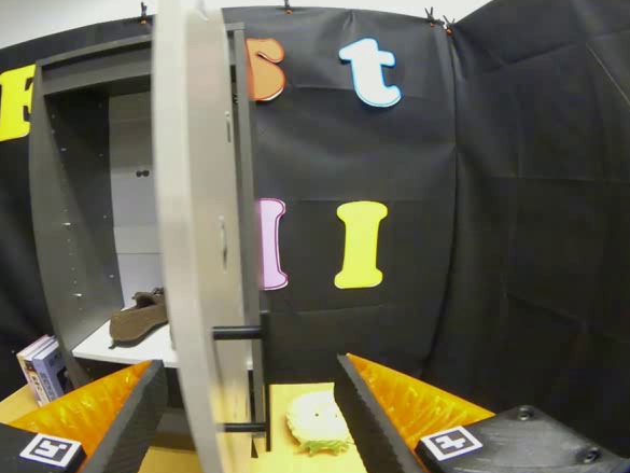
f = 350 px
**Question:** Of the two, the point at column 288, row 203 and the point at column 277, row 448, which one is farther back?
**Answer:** Probably the point at column 288, row 203.

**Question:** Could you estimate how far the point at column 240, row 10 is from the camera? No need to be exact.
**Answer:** I'd estimate 92 cm.

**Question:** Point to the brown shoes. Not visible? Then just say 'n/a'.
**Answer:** column 139, row 318

